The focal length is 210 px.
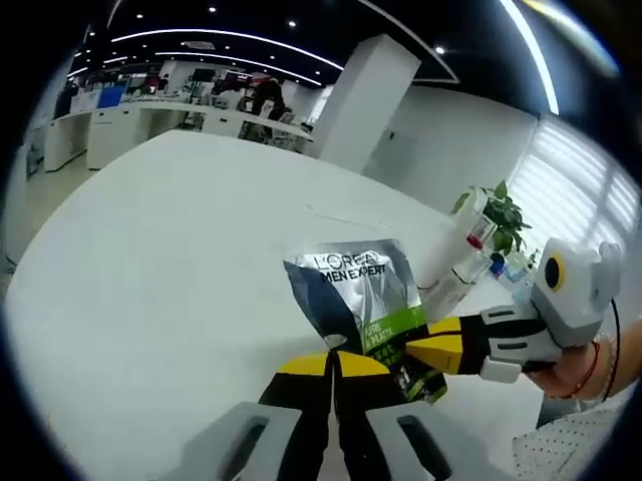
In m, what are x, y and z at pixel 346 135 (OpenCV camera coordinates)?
(0.197, -1.417, 2.282)

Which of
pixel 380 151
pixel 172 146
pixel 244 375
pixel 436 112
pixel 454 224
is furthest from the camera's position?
pixel 380 151

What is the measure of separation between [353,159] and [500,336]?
271.4 centimetres

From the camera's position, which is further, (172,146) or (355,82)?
(355,82)

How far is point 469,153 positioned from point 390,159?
4.212ft

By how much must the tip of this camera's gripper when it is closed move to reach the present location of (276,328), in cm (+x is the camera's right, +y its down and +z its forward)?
(-4.4, 1.5, 4.9)

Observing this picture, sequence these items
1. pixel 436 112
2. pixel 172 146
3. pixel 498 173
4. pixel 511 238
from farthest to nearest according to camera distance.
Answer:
pixel 436 112 → pixel 498 173 → pixel 511 238 → pixel 172 146

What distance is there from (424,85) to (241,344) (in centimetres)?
386.0

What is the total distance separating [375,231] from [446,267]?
221 millimetres

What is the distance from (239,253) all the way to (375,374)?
19.8 cm

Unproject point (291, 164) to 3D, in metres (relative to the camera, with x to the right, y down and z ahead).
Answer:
(-0.126, -0.286, 0.638)

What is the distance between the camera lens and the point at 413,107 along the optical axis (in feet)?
8.42

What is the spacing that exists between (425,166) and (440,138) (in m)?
0.47

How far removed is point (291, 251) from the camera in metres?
0.27

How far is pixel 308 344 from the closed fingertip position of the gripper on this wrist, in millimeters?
60

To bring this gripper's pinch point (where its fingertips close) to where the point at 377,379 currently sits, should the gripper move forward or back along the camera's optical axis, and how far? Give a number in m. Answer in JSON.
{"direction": "back", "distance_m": 0.049}

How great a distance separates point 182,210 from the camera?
233 mm

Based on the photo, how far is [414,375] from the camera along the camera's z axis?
0.12 metres

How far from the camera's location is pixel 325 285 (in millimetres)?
110

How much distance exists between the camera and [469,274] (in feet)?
0.80

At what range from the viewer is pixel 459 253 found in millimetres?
247

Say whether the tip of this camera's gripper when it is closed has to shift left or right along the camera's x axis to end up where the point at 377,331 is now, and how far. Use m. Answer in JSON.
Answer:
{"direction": "right", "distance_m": 0.031}

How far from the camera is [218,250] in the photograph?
0.701 feet

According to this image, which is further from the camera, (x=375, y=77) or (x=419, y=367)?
(x=375, y=77)

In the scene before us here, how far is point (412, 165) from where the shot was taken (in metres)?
2.62

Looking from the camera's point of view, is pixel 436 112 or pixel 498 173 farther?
pixel 436 112

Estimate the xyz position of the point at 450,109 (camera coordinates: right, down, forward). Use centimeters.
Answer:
(165.6, -196.9, 206.3)
